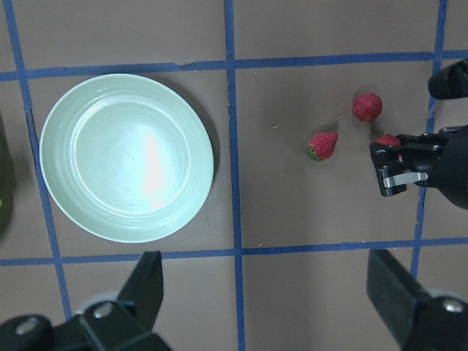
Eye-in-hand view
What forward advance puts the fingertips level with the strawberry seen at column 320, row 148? 25 centimeters.
